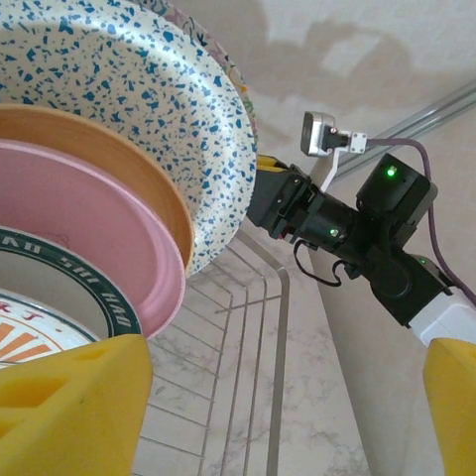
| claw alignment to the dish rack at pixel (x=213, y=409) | Left 9.1 cm / down 34.2 cm. |
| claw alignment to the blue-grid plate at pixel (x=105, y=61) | Left 13.7 cm / up 4.5 cm. |
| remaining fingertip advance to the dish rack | 23.6 cm. |
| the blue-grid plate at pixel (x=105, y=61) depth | 28.4 cm. |
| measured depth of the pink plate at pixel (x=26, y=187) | 23.0 cm. |
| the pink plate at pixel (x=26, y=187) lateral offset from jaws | Left 15.8 cm. |
